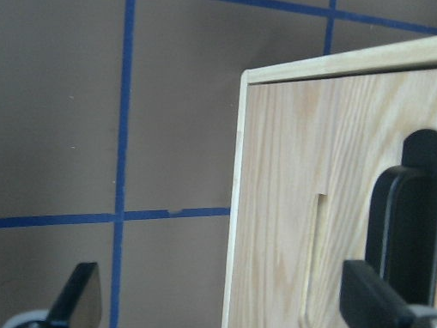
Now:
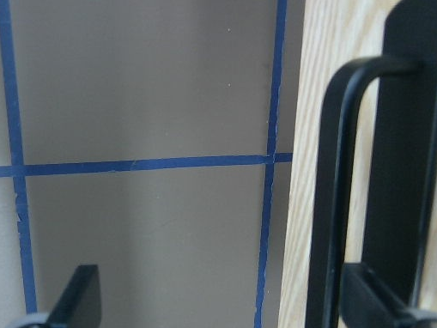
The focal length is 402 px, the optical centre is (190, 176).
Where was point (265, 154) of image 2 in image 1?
[113, 212]
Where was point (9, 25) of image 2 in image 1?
out of view
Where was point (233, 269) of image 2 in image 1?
hidden
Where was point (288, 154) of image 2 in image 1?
[137, 212]
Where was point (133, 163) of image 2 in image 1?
out of view
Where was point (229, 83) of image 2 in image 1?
[74, 145]
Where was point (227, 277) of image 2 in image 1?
out of view
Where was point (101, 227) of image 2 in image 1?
out of view
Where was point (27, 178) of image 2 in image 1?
out of view
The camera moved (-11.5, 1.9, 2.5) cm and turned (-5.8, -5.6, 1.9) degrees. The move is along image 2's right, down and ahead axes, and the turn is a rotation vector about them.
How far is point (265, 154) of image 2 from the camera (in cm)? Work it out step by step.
In image 1: (113, 212)
Lens distortion: small
With the camera's turn undone = (113, 212) rotated by (5.8, 5.6, -1.9) degrees = (154, 173)
Disparity in x = 154 − 265 = -111 px
Pixels from centre = 154 − 190 = -36 px
Depth = (focal length × move right − pixels from centre × move ahead) / disparity = (402 × (-11.5) − (-36) × 2.5) / (-111) = (-4623 − (-90)) / (-111) = -4533 / (-111) = 40.8 cm
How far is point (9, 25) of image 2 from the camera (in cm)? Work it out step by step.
In image 1: out of view, so can't triangulate
Depth by eye ≈ 32.0 cm
